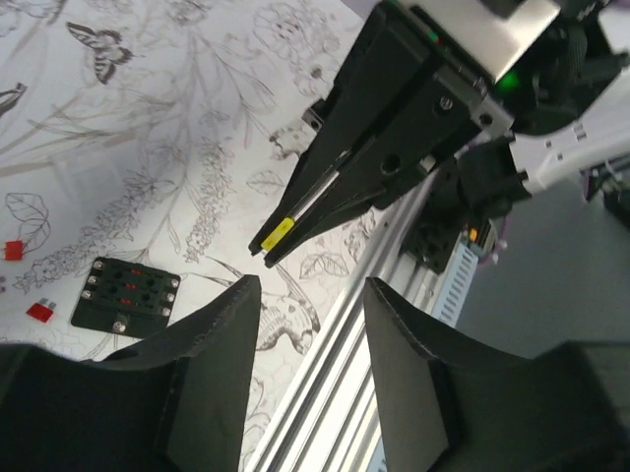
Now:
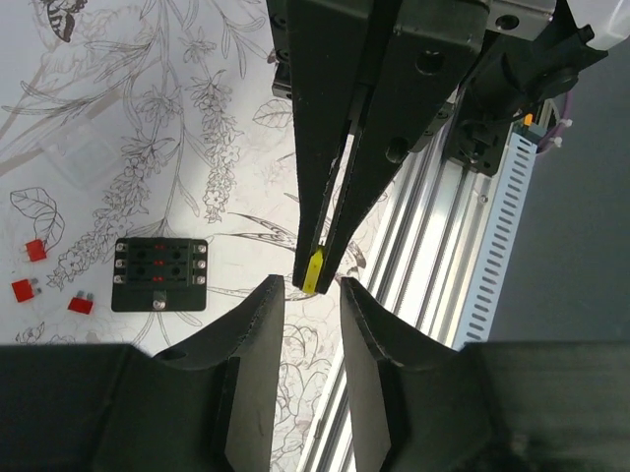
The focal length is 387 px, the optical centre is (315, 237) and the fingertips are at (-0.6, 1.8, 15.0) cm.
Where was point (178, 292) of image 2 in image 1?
[141, 319]
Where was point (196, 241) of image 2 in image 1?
[171, 275]
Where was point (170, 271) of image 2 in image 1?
[140, 297]
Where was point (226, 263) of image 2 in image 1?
[193, 301]
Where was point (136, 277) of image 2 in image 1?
[106, 295]
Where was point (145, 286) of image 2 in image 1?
[111, 306]
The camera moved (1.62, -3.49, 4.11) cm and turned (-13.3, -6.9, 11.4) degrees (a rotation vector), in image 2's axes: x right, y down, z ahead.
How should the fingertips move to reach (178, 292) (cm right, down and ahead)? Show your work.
Match in image 1: (141, 319)
Lens distortion: small
With the camera's turn undone = (141, 319) rotated by (13.3, 6.9, -11.4) degrees = (208, 253)
Parallax in y = 253 - 292 = -39 px
Pixels from centre = 253 - 237 = 16 px
Depth = (focal length × move down - pixels from centre × move ahead) / parallax = (387 × (-3.49) - 16 × 4.11) / (-39) = (-1350.63 - 65.76) / (-39) = -1416.39 / (-39) = 36.3 cm
Right of the camera = (x - centre x) × depth / focal length = (178 - 315) × 36.3 / 387 = -12.9 cm
Down from the camera = (y - centre y) × depth / focal length = (292 - 237) × 36.3 / 387 = 5.2 cm
From the fingertips = (right, down, depth) - fingertips = (-12.9, 5.2, 36.3) - (-0.6, 1.8, 15.0) = (-12.3, 3.4, 21.3) cm
Between the fingers? no
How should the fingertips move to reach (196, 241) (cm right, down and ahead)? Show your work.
Match in image 1: (171, 275)
Lens distortion: small
With the camera's turn undone = (171, 275) rotated by (13.3, 6.9, -11.4) degrees = (223, 208)
Parallax in y = 208 - 241 = -33 px
Pixels from centre = 208 - 237 = -29 px
Depth = (focal length × move down - pixels from centre × move ahead) / parallax = (387 × (-3.49) - (-29) × 4.11) / (-33) = (-1350.63 - (-119.19)) / (-33) = -1231.44 / (-33) = 37.3 cm
Right of the camera = (x - centre x) × depth / focal length = (196 - 315) × 37.3 / 387 = -11.5 cm
Down from the camera = (y - centre y) × depth / focal length = (241 - 237) × 37.3 / 387 = 0.4 cm
From the fingertips = (right, down, depth) - fingertips = (-11.5, 0.4, 37.3) - (-0.6, 1.8, 15.0) = (-10.9, -1.4, 22.3) cm
Between the fingers? no
